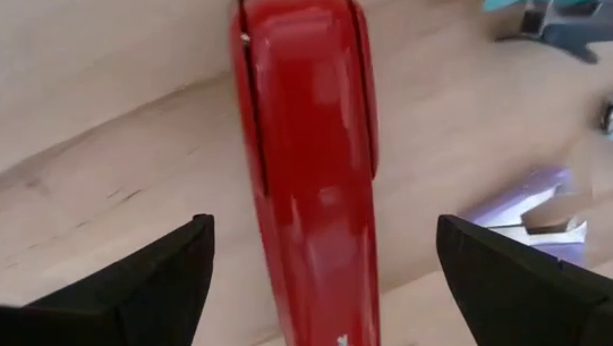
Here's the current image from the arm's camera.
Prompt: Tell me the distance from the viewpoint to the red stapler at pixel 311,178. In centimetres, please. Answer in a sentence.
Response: I'd estimate 10.4 cm.

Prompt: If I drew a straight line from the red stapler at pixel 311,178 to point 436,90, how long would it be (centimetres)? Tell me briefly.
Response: About 8.2 cm, straight-line.

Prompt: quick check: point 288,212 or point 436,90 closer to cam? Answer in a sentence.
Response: That would be point 288,212.

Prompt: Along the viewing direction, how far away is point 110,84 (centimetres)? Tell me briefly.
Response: Close to 13.1 cm.

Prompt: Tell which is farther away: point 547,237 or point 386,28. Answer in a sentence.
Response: Point 547,237 is more distant.

